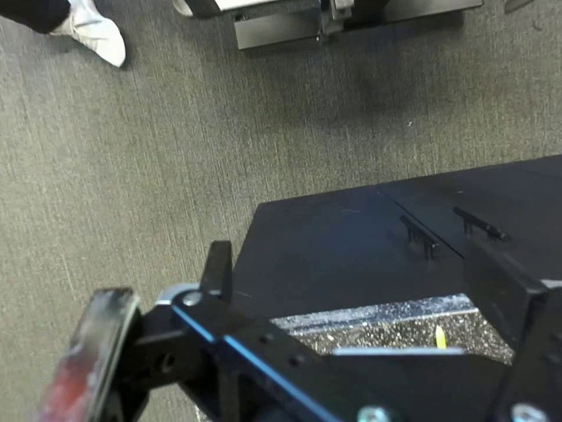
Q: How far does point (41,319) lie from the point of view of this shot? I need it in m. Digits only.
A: 1.36
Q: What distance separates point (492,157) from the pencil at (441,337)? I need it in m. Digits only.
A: 0.93
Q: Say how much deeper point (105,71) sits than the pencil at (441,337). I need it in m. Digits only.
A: 0.79
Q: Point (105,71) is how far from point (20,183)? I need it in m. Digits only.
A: 0.43
